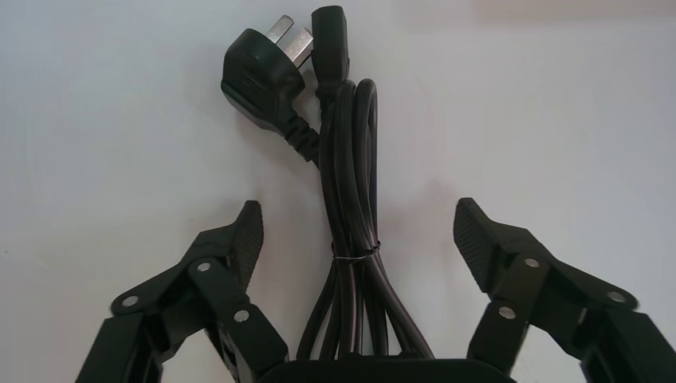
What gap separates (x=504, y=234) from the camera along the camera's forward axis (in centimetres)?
11.9

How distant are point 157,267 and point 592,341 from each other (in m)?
0.18

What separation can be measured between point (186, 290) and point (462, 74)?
0.525ft

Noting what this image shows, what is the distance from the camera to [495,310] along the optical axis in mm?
84

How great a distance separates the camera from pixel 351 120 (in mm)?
145

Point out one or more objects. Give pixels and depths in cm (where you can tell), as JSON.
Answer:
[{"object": "three-pin plug", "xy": [262, 75], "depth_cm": 14.7}, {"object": "thick black power cable", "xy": [351, 159]}]

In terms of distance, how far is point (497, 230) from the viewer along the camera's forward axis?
12.2cm

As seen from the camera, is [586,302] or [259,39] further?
[259,39]

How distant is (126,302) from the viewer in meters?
0.09

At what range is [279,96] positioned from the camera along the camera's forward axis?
0.15 m

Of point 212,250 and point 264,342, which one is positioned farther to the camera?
point 212,250

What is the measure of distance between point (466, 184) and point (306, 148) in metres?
0.08

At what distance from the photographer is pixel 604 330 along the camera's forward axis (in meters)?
0.09

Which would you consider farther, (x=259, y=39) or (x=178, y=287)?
(x=259, y=39)

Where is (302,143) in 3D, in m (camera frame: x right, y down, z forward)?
(-0.018, -0.024, 0.162)

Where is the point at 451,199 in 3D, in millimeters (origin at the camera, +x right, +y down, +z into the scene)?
(56, 2, 176)

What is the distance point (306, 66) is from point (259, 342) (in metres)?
0.13

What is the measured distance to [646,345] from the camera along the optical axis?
0.252 feet
